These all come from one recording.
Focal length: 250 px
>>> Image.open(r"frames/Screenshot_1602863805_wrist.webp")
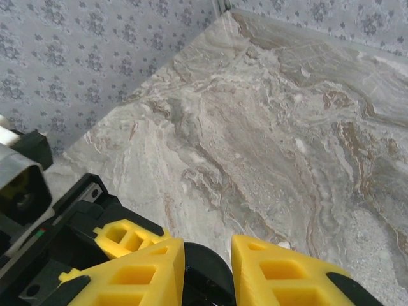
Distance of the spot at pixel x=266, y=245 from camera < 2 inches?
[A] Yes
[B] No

B

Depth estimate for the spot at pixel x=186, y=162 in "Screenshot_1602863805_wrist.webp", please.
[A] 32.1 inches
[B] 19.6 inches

B

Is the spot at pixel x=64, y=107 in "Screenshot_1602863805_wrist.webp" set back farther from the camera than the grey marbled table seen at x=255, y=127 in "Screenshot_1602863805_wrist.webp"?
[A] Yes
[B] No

A

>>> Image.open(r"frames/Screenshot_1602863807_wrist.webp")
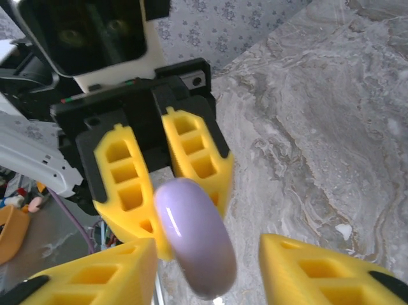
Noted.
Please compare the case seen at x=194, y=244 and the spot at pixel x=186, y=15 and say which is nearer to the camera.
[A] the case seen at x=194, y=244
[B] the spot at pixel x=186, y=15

A

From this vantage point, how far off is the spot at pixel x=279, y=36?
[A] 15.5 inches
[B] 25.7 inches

B

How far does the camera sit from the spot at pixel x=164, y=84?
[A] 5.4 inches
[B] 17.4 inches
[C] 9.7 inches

A

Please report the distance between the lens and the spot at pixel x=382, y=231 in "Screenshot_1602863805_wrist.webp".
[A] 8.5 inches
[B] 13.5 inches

B

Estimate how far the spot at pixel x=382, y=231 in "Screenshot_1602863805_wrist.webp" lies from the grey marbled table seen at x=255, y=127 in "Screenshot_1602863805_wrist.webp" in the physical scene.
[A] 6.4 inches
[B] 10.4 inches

B

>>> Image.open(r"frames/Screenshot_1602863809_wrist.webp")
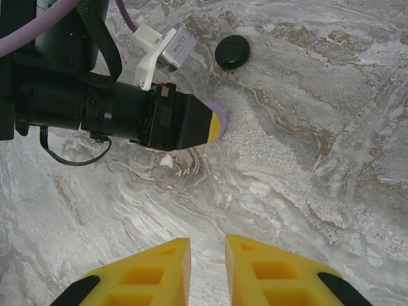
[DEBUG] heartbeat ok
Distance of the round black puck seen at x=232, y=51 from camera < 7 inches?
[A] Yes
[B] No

B

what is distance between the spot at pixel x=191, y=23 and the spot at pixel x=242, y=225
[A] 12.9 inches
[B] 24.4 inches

A

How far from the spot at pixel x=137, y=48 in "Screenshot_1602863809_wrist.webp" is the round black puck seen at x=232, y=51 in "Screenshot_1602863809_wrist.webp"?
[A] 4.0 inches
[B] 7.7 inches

B

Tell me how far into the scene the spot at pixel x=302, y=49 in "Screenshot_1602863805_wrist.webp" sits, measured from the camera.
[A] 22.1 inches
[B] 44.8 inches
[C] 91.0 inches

A

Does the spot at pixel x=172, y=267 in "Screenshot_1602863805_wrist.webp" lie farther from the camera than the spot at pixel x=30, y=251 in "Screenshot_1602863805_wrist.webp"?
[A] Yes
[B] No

B

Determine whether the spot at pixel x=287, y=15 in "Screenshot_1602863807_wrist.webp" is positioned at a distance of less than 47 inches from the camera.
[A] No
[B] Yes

B

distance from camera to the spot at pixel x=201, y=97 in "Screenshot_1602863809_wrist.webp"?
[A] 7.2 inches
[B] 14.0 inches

B

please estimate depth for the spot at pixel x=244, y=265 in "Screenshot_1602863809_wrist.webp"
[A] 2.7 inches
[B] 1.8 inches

A

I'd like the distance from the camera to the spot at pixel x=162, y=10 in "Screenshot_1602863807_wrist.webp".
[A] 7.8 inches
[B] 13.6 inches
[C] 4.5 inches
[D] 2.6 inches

C

